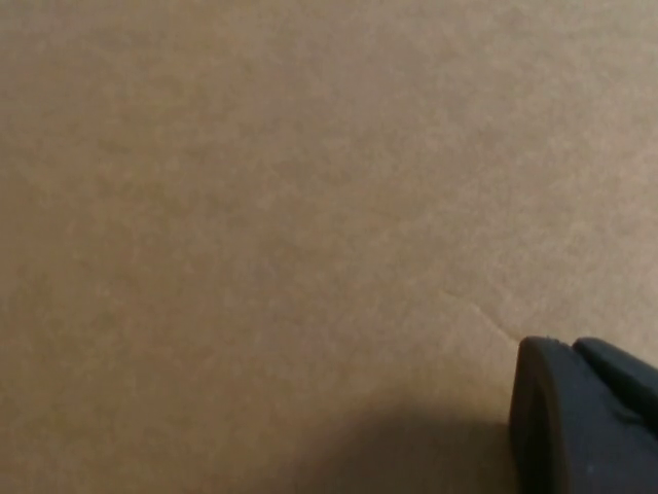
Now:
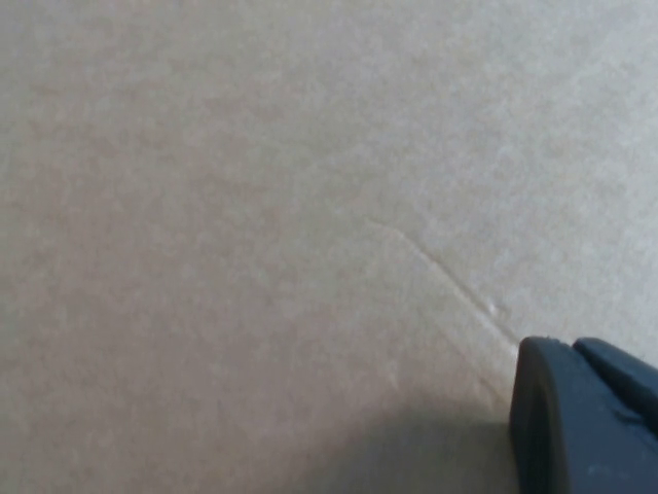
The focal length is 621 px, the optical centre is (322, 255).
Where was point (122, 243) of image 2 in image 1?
[193, 307]
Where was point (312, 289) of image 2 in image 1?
[388, 363]
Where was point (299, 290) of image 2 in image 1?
[375, 364]
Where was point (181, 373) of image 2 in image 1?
[255, 450]
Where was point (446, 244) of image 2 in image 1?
[524, 320]
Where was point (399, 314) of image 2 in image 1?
[480, 394]
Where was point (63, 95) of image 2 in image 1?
[132, 152]
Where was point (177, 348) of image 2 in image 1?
[251, 422]
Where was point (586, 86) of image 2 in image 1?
[650, 166]
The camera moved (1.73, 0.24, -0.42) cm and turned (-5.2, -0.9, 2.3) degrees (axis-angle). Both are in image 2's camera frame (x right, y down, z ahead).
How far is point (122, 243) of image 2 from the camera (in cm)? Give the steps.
Same point in image 1: (193, 307)
Lens distortion: small
With the camera's turn undone = (193, 307) rotated by (5.2, 0.9, -2.3) degrees = (205, 255)
Parallax in x = 205 − 122 = 83 px
Pixels from centre = 205 − 322 = -117 px
Depth = (focal length × move right − pixels from centre × move ahead) ÷ parallax = (621 × 1.73 − (-117) × (-0.42)) ÷ 83 = (1074.33 − 49.14) ÷ 83 = 1025.19 ÷ 83 = 12.4 cm
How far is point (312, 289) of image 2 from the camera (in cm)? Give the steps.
Same point in image 1: (388, 363)
Lens distortion: small
With the camera's turn undone = (388, 363) rotated by (5.2, 0.9, -2.3) degrees = (400, 303)
Parallax in x = 400 − 312 = 88 px
Pixels from centre = 400 − 322 = 78 px
Depth = (focal length × move right − pixels from centre × move ahead) ÷ parallax = (621 × 1.73 − 78 × (-0.42)) ÷ 88 = (1074.33 − (-32.76)) ÷ 88 = 1107.09 ÷ 88 = 12.6 cm
